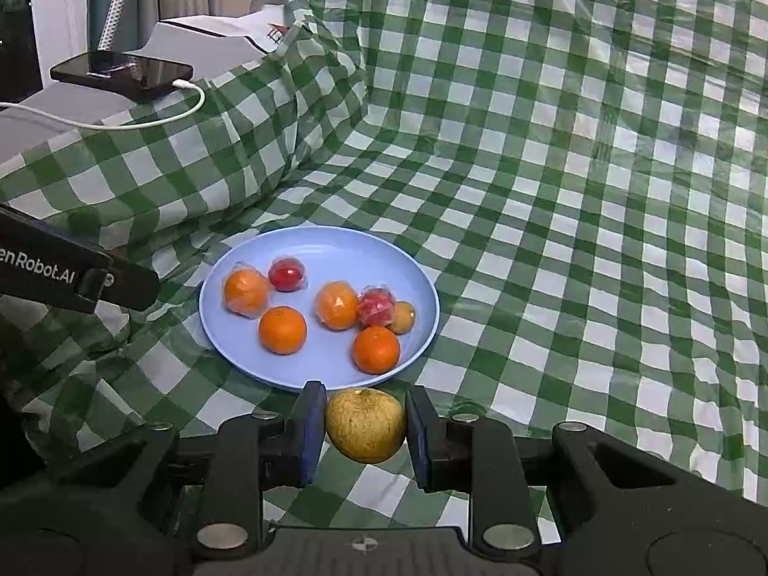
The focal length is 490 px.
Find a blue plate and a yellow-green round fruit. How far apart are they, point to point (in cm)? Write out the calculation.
Blue plate: pixel (358, 258), depth ≈ 46.5 cm
Yellow-green round fruit: pixel (365, 422), depth ≈ 12.8 cm
Offset in the image plane ≈ 5.9 cm
Depth offset = 46.5 - 12.8 = 33.7 cm
Distance = sqrt(offset in the image plane^2 + depth offset^2) = sqrt(5.9^2 + 33.7^2) = 34.2 cm
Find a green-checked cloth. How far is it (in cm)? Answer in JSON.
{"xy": [621, 132], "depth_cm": 58.9}
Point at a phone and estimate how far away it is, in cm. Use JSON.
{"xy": [141, 79], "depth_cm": 40.6}
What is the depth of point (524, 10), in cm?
59.4
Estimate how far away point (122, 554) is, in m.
0.048
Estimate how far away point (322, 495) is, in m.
0.290
